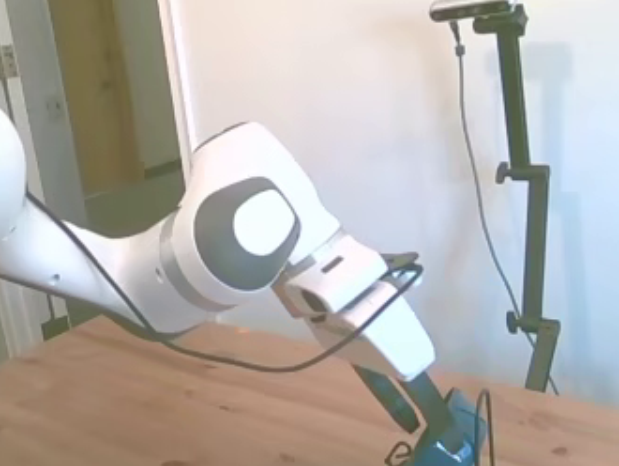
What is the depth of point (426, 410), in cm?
63.8
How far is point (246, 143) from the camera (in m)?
0.64
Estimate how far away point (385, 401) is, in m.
0.73
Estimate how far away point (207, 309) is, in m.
0.60
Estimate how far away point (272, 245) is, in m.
0.58
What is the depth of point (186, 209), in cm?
58.5
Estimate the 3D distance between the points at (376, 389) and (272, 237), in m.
0.24
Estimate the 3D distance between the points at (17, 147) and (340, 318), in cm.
29.1
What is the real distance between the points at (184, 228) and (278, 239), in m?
0.08
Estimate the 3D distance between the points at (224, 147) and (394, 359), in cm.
22.7
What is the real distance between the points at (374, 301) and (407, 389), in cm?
9.3
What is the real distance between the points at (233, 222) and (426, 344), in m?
0.19
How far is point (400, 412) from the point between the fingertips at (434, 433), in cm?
4.5
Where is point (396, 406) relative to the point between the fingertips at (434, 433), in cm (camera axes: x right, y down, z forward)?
-2.8, -1.6, 3.7
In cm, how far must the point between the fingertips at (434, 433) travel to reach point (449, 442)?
4.9
